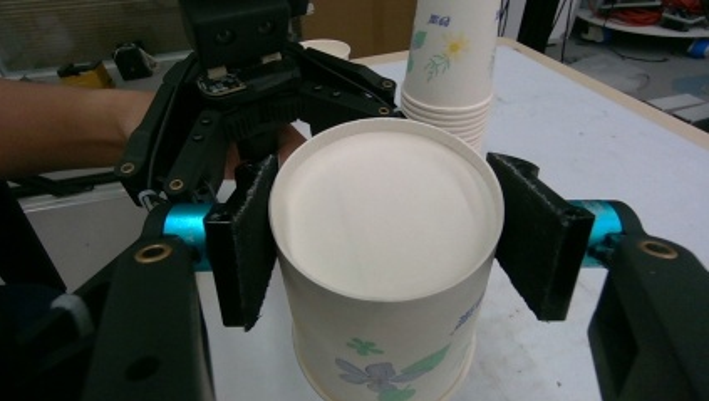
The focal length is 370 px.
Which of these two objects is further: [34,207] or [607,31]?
[607,31]

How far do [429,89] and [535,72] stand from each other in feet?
1.171

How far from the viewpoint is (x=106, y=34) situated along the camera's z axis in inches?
89.75

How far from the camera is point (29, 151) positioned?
27.3 cm

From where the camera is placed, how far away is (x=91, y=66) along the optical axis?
6.641 feet

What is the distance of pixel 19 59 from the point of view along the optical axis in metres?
2.247

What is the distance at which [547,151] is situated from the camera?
0.381 m

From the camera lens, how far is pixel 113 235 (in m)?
1.196

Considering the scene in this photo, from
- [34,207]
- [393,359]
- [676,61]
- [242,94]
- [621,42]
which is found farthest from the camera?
[621,42]

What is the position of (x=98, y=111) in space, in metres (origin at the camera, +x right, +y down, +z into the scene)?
(-0.181, -0.063, 0.255)

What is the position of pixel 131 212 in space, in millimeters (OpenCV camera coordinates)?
(-786, 41, 1277)

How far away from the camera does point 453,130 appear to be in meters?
0.278

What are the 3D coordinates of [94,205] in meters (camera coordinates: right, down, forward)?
(-0.945, 0.018, 1.315)

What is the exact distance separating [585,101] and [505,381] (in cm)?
39.8

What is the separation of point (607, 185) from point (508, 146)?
98mm

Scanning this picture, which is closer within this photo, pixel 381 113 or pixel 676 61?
pixel 381 113

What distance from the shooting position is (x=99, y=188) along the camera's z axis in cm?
138.6

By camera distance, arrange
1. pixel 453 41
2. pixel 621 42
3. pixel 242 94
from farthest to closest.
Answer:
pixel 621 42, pixel 453 41, pixel 242 94

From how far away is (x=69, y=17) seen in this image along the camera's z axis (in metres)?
2.179

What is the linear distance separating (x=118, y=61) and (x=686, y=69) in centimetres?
323.0

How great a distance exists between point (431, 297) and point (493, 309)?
19.7 cm

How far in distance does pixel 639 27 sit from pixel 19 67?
3813 millimetres

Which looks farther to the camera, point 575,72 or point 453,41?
point 575,72
